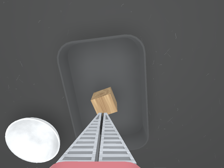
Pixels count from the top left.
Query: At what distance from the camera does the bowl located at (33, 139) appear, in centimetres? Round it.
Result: Around 32 centimetres.
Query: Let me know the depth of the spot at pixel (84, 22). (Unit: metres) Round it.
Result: Somewhere near 0.24 metres.
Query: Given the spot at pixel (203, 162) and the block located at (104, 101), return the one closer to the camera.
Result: The block located at (104, 101) is nearer the lens.
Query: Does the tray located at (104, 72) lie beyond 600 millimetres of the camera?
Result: no
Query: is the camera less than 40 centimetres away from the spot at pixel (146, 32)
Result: yes
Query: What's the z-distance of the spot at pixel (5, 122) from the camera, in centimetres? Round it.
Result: Maybe 31 centimetres.
